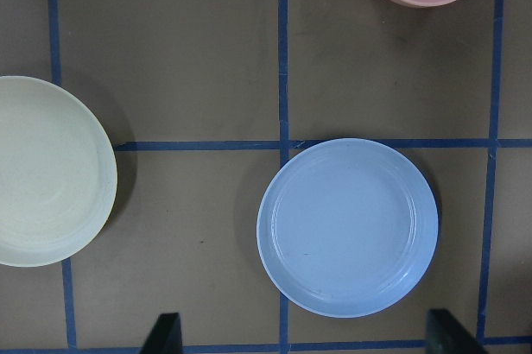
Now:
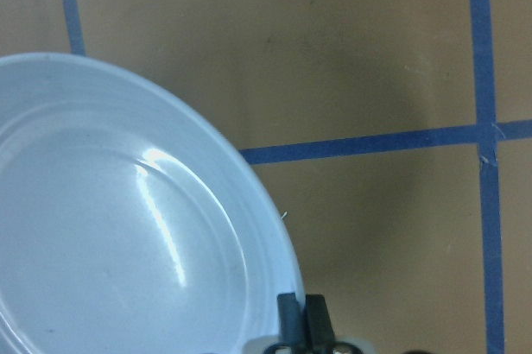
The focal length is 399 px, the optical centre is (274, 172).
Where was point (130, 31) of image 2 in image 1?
[318, 66]
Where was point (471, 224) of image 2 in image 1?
[481, 187]
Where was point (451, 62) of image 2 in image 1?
[480, 107]
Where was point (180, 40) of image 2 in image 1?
[347, 75]
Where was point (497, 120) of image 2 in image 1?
[498, 137]
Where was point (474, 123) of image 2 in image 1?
[487, 137]
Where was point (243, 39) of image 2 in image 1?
[382, 81]
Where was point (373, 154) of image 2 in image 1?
[440, 148]
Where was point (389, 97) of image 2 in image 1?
[451, 120]
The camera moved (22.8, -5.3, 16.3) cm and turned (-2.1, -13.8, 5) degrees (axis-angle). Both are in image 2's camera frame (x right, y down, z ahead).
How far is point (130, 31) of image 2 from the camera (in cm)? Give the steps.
Same point in image 1: (318, 66)
Lens distortion: small
Without the rotation = (318, 66) rotated by (2.1, 13.8, -5) degrees = (410, 36)
Shift in x = 410 − 130 = 280 px
Pixels from centre = 410 − 274 = 136 px
Depth = (focal length × move right − pixels from centre × move ahead) ÷ shift = (399 × 22.8 − 136 × 16.3) ÷ 280 = (9097.2 − 2216.8) ÷ 280 = 6880.4 ÷ 280 = 24.6 cm
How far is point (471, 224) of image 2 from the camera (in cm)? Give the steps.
Same point in image 1: (481, 187)
Lens distortion: small
Without the rotation = (481, 187) rotated by (2.1, 13.8, -5) degrees = (623, 148)
Shift in x = 623 − 471 = 152 px
Pixels from centre = 623 − 274 = 349 px
Depth = (focal length × move right − pixels from centre × move ahead) ÷ shift = (399 × 22.8 − 349 × 16.3) ÷ 152 = (9097.2 − 5688.7) ÷ 152 = 3408.5 ÷ 152 = 22.4 cm
